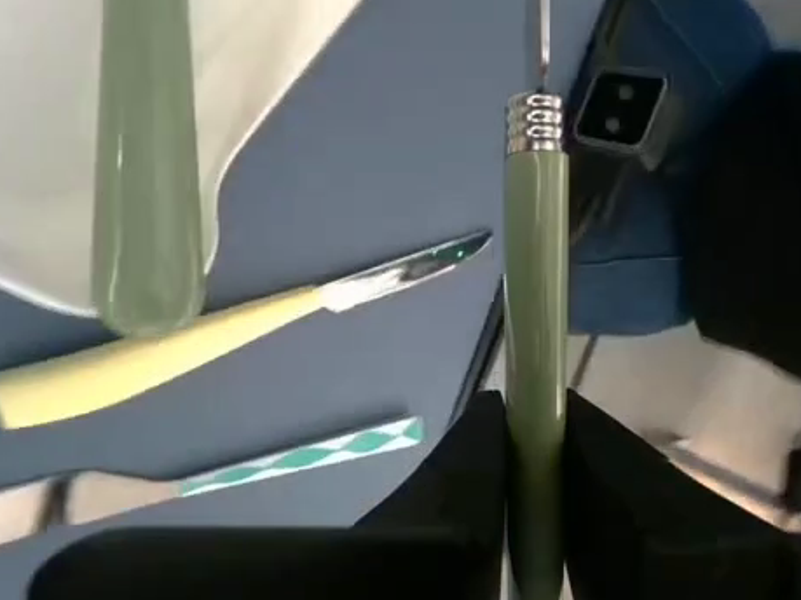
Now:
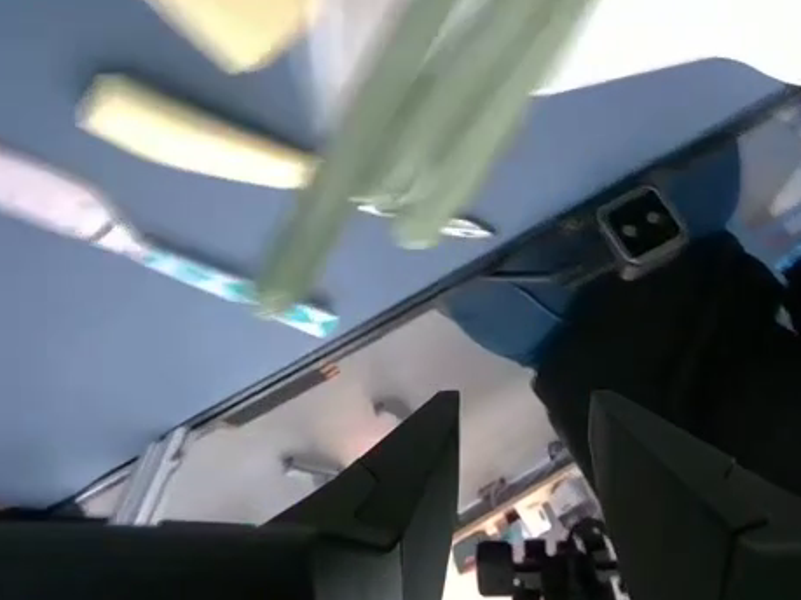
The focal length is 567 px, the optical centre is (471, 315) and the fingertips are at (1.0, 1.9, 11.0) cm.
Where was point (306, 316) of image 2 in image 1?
[384, 436]
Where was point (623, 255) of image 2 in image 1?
[625, 151]
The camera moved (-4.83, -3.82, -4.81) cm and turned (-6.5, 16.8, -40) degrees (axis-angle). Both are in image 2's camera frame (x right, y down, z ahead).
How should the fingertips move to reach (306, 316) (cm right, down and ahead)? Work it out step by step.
Same point in image 1: (384, 436)
Lens distortion: small
Without the rotation = (384, 436) rotated by (6.5, -16.8, 40) degrees = (173, 232)
Shift in x = 173 − 306 = -133 px
Pixels from centre = 173 − 471 = -298 px
Depth = (focal length × move right − pixels from centre × move ahead) / shift = (567 × (-4.83) − (-298) × (-4.81)) / (-133) = (-2738.61 − 1433.38) / (-133) = -4171.99 / (-133) = 31.4 cm
Right of the camera = (x − centre x) × depth / focal length = (306 − 471) × 31.4 / 567 = -9.1 cm
Down from the camera = (y − centre y) × depth / focal length = (316 − 315) × 31.4 / 567 = 0.1 cm
Offset = (right, down, depth) − fingertips = (-9.1, 0.1, 31.4) − (1.0, 1.9, 11.0) = (-10.1, -1.8, 20.4) cm
Between the fingers? no
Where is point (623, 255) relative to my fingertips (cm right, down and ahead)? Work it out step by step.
Same point in image 1: (625, 151)
Lens distortion: small
Without the rotation = (625, 151) rotated by (6.5, -16.8, 40) degrees = (557, 176)
Shift in y = 176 − 255 = -79 px
Pixels from centre = 176 − 315 = -139 px
Depth = (focal length × move down − pixels from centre × move ahead) / shift = (567 × (-3.82) − (-139) × (-4.81)) / (-79) = (-2165.94 − 668.59) / (-79) = -2834.53 / (-79) = 35.9 cm
Right of the camera = (x − centre x) × depth / focal length = (623 − 471) × 35.9 / 567 = 9.6 cm
Down from the camera = (y − centre y) × depth / focal length = (255 − 315) × 35.9 / 567 = -3.8 cm
Offset = (right, down, depth) − fingertips = (9.6, -3.8, 35.9) − (1.0, 1.9, 11.0) = (8.6, -5.7, 24.9) cm
Between the fingers? no
